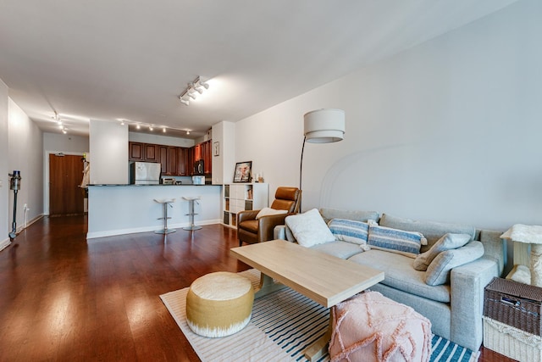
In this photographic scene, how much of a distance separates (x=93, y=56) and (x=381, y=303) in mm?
3825

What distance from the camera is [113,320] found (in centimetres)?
182

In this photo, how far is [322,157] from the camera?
3.65 meters

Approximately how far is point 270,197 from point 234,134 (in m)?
2.10

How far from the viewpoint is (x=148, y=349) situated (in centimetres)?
151

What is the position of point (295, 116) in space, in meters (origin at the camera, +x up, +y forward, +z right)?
(1.16, 4.17, 0.44)

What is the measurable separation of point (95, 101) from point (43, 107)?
56.0 inches

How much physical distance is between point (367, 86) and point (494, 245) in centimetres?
220

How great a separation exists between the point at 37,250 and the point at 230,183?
137 inches

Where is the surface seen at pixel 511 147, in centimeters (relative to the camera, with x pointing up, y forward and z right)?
(29, 201, 210)

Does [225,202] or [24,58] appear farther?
[225,202]

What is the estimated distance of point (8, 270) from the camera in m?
2.80

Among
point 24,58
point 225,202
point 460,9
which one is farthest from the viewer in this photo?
point 225,202

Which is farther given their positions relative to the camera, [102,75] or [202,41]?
[102,75]

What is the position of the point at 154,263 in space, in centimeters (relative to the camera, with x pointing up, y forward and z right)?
(-111, 310, -157)

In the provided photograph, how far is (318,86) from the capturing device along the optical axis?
3.69m

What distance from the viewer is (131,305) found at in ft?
6.73

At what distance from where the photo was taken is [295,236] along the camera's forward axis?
2.64 metres

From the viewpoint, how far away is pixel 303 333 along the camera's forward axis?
5.55ft

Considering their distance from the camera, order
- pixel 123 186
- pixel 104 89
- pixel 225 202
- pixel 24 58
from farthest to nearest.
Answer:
pixel 225 202, pixel 123 186, pixel 104 89, pixel 24 58

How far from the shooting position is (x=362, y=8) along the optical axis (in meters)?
2.01

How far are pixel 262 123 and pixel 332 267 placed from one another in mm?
3773

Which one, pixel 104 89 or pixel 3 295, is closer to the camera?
pixel 3 295
